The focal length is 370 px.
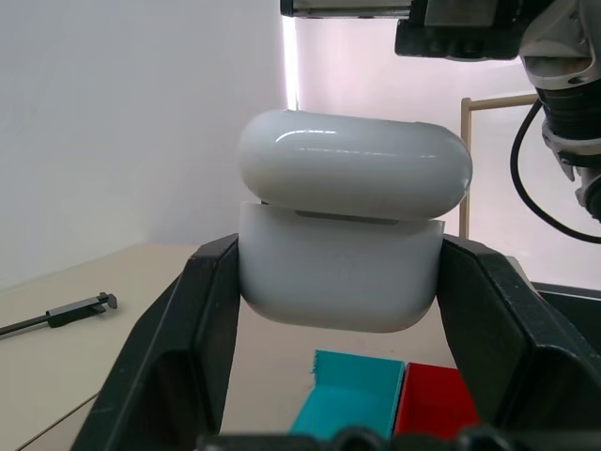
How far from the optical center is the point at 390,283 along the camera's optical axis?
8.6 centimetres

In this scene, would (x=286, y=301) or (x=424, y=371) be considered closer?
(x=286, y=301)

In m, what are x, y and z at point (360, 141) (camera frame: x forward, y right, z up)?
(0.075, 0.012, 0.017)

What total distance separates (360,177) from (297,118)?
0.059ft

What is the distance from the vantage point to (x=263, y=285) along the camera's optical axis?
0.292 ft

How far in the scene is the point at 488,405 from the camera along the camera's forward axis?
0.068 metres

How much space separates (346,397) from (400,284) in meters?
0.218

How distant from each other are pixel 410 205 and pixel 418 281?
0.78 inches

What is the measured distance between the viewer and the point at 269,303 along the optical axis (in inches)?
3.54

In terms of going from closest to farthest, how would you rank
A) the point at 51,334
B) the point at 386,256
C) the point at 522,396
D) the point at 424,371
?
the point at 522,396, the point at 386,256, the point at 424,371, the point at 51,334

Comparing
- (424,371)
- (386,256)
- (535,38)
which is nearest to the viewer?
(386,256)

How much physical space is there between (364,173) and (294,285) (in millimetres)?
32

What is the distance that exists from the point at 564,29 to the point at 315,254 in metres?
0.201

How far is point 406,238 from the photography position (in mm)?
85

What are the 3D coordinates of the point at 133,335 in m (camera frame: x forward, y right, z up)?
(0.064, -0.029, -0.019)

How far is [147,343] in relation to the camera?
6.2 centimetres

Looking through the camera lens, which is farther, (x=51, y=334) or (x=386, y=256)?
(x=51, y=334)

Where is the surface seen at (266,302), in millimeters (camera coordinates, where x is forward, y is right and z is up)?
(90, -8, -18)

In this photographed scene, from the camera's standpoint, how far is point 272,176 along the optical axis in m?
0.076

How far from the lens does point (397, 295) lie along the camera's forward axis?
8.7cm

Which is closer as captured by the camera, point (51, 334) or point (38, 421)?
point (38, 421)

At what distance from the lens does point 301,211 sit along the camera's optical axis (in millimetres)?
87
